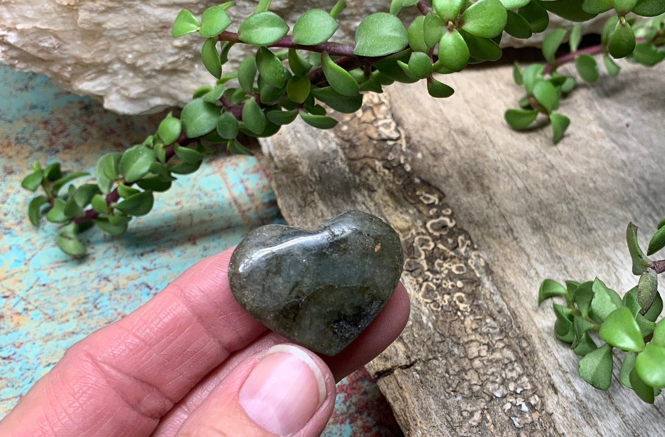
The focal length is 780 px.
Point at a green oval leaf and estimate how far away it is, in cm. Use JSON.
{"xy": [338, 100], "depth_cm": 15.3}
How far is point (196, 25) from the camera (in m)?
0.14
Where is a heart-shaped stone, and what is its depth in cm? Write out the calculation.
Pixel: (318, 278)
Opposite edges: (233, 292), (401, 264)
Span in pixels = sqrt((401 - 233)^2 + (292 - 264)^2) = 170 px
True span ≈ 3.0 cm
Distance = focal length * true span / span in pixels = 780 * 3.0 / 170 = 13.8 cm
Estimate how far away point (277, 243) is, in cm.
13.8
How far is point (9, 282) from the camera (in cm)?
18.9
